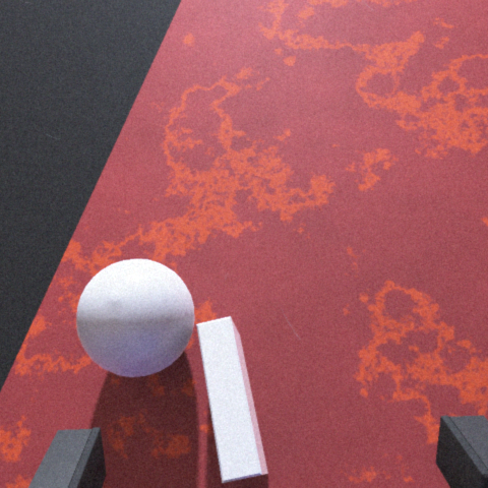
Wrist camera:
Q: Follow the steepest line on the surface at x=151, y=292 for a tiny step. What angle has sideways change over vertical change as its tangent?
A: approximately 56°
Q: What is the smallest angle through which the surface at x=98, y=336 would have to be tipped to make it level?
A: approximately 38°
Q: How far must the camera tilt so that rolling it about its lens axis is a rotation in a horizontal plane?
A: approximately 27°
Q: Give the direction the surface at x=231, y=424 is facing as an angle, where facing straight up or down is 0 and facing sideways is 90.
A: approximately 0°
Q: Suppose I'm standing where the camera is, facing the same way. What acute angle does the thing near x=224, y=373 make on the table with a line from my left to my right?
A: approximately 78°
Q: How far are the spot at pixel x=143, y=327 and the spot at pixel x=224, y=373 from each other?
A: approximately 1.6 inches
